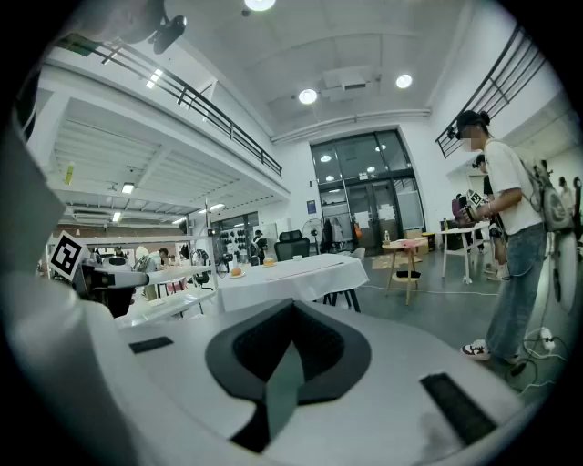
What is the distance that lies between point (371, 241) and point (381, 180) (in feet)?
7.135

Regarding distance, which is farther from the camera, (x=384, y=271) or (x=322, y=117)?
(x=322, y=117)

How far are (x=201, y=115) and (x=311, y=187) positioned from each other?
3.780 m

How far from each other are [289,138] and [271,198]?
2.452 m

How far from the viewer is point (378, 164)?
4.166 meters

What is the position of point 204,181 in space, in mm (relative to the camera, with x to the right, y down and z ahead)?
(-2202, -1177, 2980)

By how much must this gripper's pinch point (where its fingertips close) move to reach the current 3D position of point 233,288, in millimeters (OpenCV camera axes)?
(-389, 350, 730)

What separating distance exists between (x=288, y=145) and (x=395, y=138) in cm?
427.1

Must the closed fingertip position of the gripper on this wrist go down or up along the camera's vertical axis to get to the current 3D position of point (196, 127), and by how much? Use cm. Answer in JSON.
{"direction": "up", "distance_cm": 150.8}

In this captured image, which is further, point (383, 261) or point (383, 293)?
point (383, 261)

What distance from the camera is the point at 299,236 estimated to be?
2.049 m

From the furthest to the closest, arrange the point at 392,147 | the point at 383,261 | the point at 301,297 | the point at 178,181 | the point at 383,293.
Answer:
the point at 392,147, the point at 383,261, the point at 178,181, the point at 383,293, the point at 301,297

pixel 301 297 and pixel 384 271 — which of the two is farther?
pixel 384 271

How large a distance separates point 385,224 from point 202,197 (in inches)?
238.58

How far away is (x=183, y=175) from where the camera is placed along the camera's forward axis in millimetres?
2426

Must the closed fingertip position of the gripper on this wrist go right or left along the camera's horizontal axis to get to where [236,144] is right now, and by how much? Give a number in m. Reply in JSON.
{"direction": "left", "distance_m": 1.064}

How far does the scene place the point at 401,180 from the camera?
3.960 meters

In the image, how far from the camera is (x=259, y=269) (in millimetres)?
1268

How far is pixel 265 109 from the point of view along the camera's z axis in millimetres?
3876

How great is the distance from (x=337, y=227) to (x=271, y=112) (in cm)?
476.9

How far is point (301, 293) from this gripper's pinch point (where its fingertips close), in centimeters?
90.7

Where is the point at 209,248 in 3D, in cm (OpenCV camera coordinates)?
(-115.5, 27.5, 173.5)

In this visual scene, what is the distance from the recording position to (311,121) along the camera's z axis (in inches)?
168.59

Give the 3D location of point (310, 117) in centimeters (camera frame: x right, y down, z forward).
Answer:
(66.6, -416.3, 428.6)

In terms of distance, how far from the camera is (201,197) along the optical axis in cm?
382.8

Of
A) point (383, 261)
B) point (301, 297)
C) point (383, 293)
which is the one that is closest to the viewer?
point (301, 297)

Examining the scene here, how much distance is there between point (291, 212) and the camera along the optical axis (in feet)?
16.070
